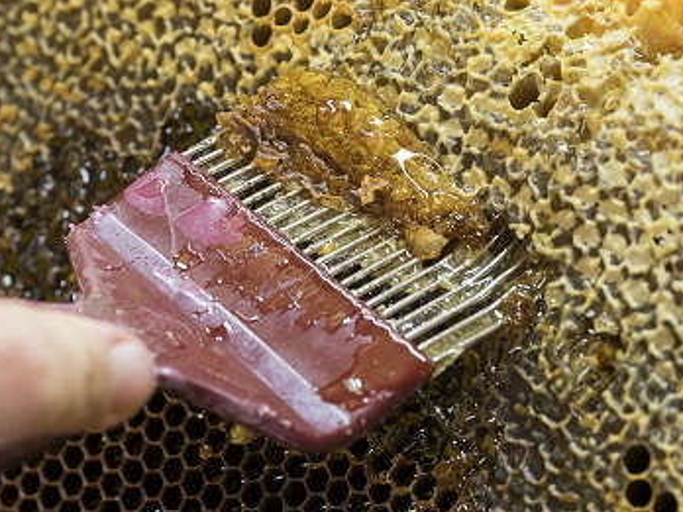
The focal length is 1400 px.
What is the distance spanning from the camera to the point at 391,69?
1.05 meters

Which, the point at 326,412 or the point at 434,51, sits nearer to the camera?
the point at 326,412

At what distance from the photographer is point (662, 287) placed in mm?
917

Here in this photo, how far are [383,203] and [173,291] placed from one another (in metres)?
0.17

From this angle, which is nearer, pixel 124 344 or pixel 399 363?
pixel 124 344

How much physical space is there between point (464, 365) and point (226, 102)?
0.97 ft

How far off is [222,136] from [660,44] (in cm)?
33

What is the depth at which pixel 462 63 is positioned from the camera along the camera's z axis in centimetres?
102

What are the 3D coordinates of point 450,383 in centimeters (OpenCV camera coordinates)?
(8, 9, 99)

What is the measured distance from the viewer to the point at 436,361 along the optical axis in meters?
0.91

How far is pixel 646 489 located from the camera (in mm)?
924

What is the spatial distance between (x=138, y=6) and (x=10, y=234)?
8.8 inches

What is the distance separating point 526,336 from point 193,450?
279 millimetres

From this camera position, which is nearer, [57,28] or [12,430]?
[12,430]

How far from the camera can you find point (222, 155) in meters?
1.05

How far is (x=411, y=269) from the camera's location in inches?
37.9

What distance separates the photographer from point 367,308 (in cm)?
92

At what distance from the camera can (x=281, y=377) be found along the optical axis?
88 centimetres

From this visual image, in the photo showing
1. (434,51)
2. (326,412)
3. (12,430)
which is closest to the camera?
(12,430)

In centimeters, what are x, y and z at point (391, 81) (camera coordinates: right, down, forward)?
(4, -13, 104)

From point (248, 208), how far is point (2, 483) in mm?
339

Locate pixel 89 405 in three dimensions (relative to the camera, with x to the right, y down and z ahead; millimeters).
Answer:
(-124, 73, 692)

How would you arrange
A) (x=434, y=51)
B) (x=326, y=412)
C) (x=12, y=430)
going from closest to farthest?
(x=12, y=430) < (x=326, y=412) < (x=434, y=51)
